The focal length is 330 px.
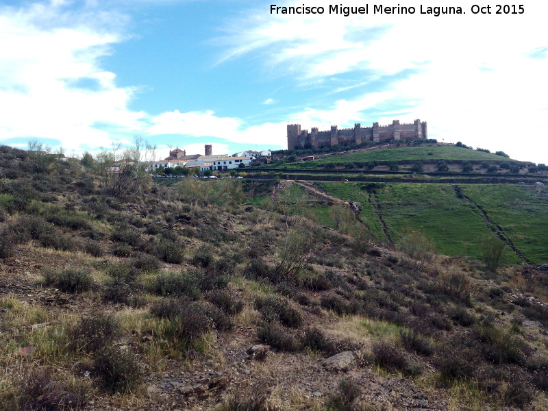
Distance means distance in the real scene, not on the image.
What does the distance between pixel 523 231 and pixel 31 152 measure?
1936 inches

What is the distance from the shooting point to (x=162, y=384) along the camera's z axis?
4.47 metres

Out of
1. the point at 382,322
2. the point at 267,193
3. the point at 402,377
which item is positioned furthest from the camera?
the point at 267,193

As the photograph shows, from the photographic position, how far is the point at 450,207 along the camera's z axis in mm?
45625

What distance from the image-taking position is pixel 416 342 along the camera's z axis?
7.67 metres

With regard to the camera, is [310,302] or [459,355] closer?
[459,355]

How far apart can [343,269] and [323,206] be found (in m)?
29.3

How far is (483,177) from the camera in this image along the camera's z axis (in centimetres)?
5881

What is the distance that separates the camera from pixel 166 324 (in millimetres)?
5625

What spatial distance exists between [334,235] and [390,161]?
53104mm

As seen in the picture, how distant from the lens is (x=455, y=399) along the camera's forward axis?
215 inches

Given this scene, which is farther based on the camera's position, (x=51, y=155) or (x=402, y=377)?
(x=51, y=155)

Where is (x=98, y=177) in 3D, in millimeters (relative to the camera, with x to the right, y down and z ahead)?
(-12940, -2043, 24250)

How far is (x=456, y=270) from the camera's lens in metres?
23.7

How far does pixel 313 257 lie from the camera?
656 inches

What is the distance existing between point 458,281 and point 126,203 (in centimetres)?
1893

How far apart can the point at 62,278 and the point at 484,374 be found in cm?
854

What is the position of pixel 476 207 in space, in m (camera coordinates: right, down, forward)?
(27.91, 0.24, 45.41)

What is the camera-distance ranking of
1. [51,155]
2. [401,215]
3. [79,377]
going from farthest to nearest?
[401,215], [51,155], [79,377]

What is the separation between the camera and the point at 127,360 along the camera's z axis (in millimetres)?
4270

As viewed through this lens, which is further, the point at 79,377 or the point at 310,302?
the point at 310,302

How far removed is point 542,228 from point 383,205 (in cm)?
1831

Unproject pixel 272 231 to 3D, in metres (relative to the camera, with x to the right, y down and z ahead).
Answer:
(-0.11, 1.76, 21.94)
